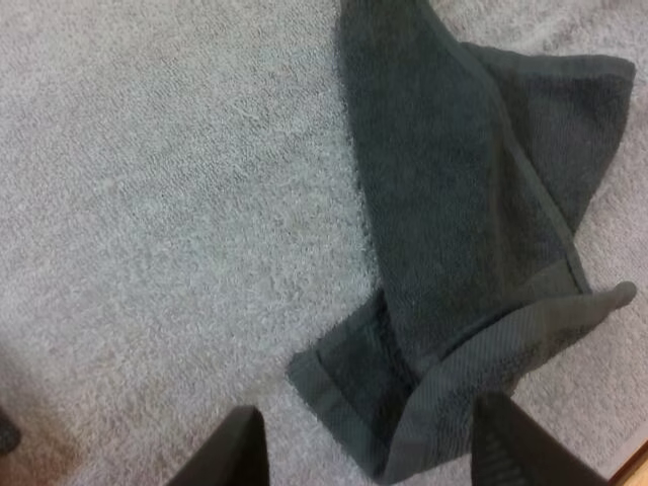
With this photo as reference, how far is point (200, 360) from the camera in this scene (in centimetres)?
28.8

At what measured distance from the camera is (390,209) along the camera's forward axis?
316 millimetres

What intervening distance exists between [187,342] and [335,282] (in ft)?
0.249

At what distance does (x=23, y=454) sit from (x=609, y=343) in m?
0.282

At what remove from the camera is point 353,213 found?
0.316 m

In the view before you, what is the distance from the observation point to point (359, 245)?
12.29 inches

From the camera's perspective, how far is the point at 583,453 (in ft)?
0.998

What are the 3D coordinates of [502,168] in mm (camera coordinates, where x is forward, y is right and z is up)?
(326, 87, 45)

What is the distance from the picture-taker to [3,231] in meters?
0.288

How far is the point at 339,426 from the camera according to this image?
285 mm

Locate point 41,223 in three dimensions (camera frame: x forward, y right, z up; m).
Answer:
(0.292, -0.139, 0.014)

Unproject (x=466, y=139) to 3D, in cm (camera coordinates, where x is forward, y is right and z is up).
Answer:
(32.4, 6.7, 6.0)

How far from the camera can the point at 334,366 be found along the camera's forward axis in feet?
0.966

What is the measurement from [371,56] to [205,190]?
4.54 inches

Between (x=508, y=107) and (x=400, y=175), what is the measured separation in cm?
7.4

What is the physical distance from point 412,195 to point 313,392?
0.111 m

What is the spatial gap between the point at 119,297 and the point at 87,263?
2.2cm

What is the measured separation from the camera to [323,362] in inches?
11.59
